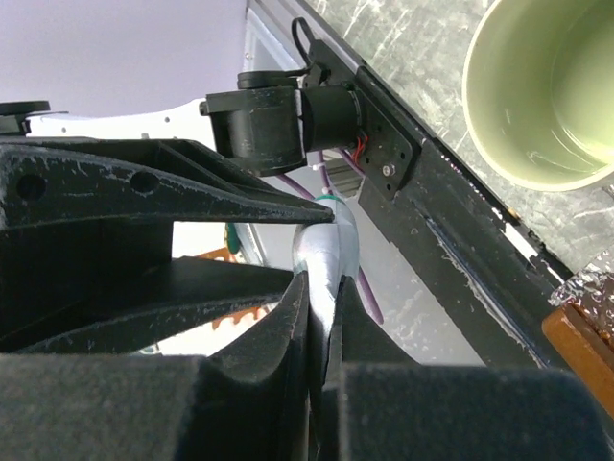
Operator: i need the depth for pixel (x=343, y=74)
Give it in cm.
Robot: 43.0
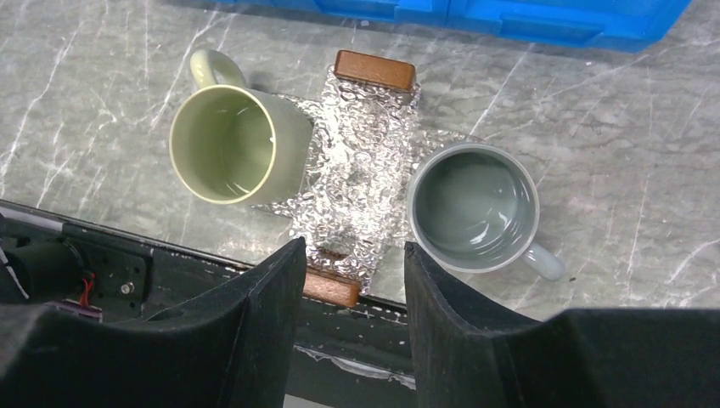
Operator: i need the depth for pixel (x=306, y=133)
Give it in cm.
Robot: 32.6
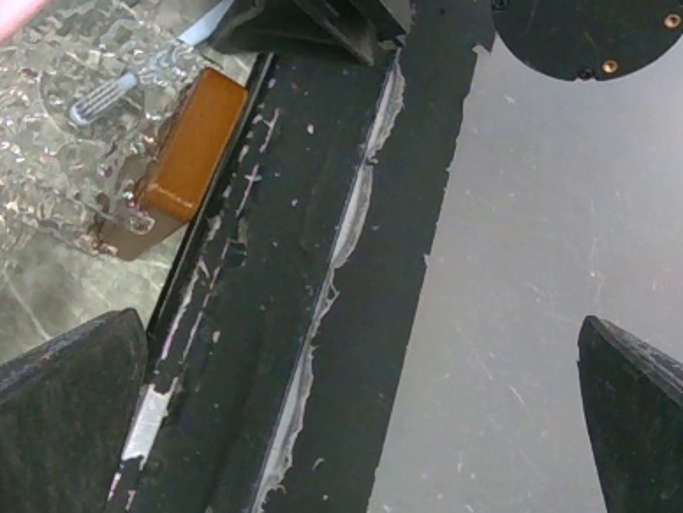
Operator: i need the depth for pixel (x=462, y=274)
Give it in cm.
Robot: 42.0
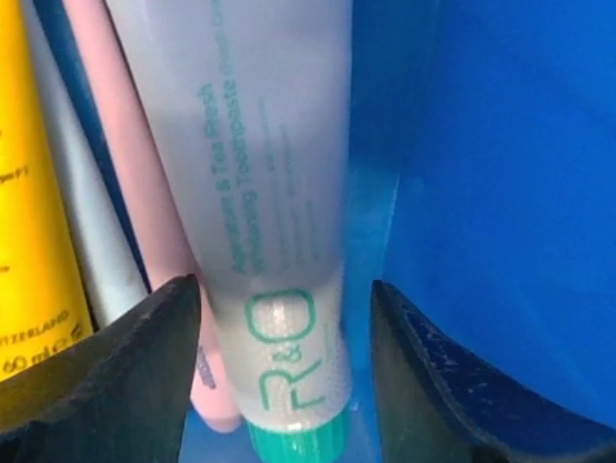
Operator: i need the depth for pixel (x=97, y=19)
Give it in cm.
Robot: 11.7
